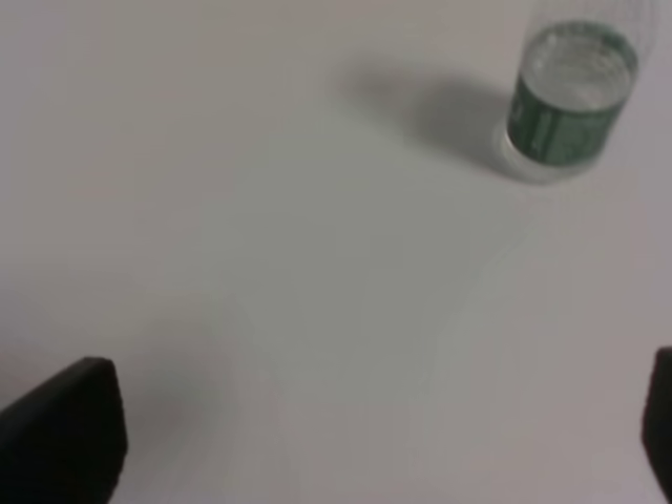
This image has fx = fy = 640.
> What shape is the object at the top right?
It is roughly cylindrical.
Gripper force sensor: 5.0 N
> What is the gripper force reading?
The gripper force reading is 5.0 N.
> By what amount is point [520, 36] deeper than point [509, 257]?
0.086 meters.
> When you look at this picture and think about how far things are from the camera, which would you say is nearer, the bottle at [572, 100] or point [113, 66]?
The bottle at [572, 100].
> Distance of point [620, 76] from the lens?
0.317 meters.
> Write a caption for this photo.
A clear bottle with a green label stands on a plain, pale surface in view of a gripper.
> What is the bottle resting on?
a plain pale surface
